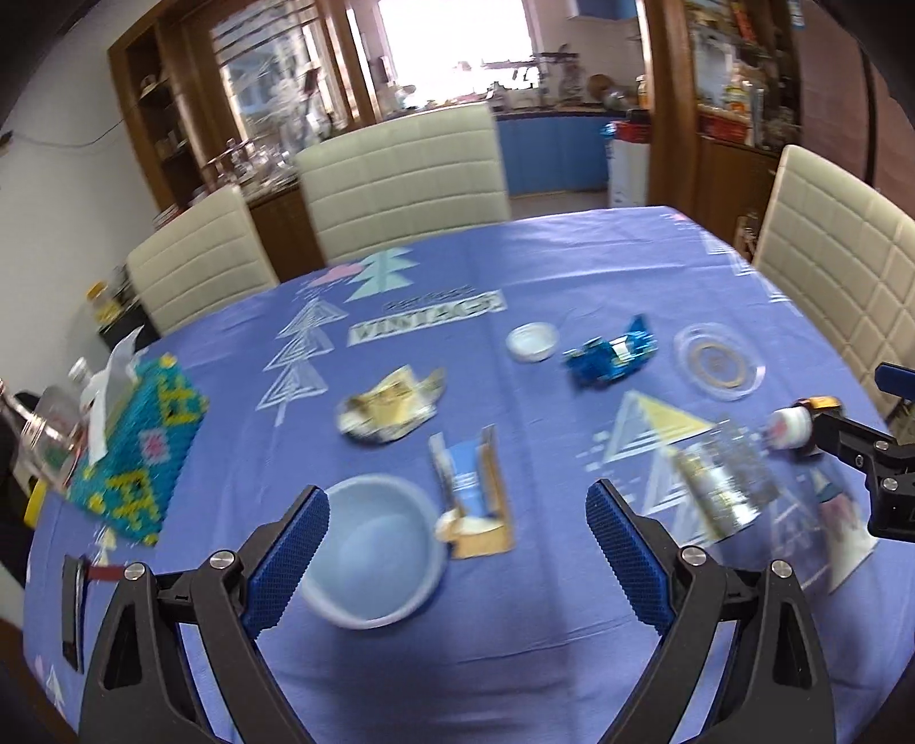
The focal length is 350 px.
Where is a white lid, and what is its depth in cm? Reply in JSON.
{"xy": [532, 341], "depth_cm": 30.2}
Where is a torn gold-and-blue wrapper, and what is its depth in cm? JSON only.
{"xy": [478, 498], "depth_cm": 22.3}
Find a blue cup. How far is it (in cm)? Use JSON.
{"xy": [375, 558], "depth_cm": 20.3}
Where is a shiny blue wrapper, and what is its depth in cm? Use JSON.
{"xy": [612, 354], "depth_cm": 25.2}
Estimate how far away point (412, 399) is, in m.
0.28
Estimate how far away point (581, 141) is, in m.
2.31
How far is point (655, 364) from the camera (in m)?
0.27
